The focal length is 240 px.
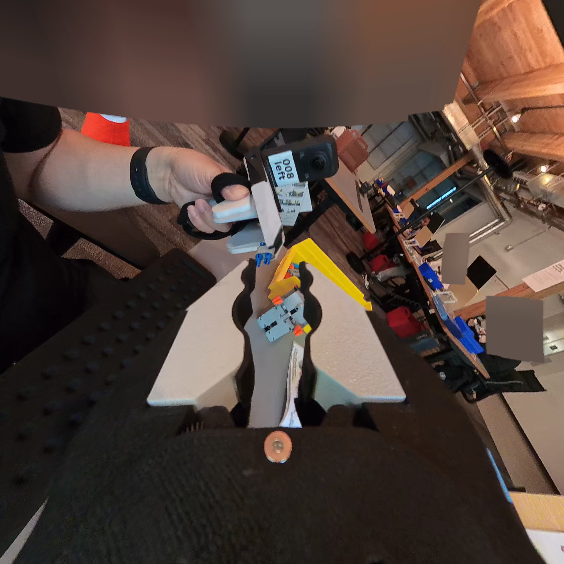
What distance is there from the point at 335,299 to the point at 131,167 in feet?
0.972

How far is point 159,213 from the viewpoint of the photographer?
4.734 feet

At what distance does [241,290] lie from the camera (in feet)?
0.343

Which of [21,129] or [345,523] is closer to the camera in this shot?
[345,523]

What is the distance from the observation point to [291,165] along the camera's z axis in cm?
28.6

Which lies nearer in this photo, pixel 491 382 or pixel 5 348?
pixel 5 348

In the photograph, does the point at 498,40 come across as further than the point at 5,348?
Yes

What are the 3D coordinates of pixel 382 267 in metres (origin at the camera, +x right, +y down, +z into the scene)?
(1.570, -0.232, 3.702)

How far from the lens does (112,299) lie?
306mm

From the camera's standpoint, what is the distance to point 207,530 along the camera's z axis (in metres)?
0.040

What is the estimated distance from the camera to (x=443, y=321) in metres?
2.045

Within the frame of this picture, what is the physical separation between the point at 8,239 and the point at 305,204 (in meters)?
1.629

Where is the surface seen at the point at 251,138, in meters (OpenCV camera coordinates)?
(-0.442, -2.105, 3.471)

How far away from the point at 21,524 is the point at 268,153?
395 millimetres

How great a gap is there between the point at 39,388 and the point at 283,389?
1.105ft

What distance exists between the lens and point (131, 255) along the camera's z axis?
474mm

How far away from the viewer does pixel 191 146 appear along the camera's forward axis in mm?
2134
